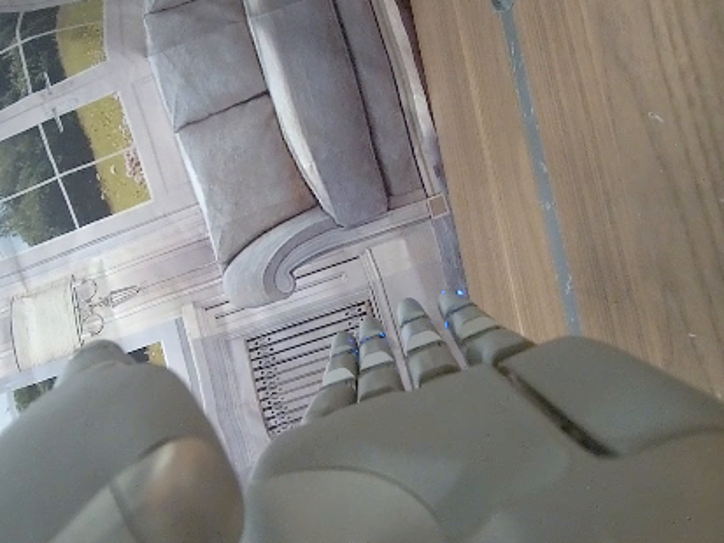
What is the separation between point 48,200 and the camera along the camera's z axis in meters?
0.538

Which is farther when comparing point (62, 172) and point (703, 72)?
point (62, 172)

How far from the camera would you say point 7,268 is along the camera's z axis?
1.765ft

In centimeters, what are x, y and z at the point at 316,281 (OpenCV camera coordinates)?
(-6.5, 1.3, 53.3)

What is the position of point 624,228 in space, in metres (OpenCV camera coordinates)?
(0.122, -0.018, 0.198)

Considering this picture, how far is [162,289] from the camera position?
0.534 metres

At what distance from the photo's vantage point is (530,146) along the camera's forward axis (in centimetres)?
28.2

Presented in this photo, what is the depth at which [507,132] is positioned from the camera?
31.6 centimetres

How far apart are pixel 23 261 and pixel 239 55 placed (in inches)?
16.81

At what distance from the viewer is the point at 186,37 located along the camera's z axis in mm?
543

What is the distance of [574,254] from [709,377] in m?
0.097

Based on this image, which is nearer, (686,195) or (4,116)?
(686,195)

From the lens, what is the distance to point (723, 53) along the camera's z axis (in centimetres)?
13.8

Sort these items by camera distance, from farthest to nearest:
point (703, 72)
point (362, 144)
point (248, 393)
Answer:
1. point (362, 144)
2. point (248, 393)
3. point (703, 72)

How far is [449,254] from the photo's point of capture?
0.534 metres

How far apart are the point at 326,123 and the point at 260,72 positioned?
0.366 feet

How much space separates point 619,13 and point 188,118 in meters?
0.510

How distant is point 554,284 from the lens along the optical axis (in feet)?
0.915

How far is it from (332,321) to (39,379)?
0.437 m

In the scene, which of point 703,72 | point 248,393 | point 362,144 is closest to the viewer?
point 703,72

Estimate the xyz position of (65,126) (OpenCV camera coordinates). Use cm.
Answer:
(-42.9, -19.1, 53.4)

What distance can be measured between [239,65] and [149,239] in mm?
257

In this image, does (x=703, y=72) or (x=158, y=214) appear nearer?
(x=703, y=72)
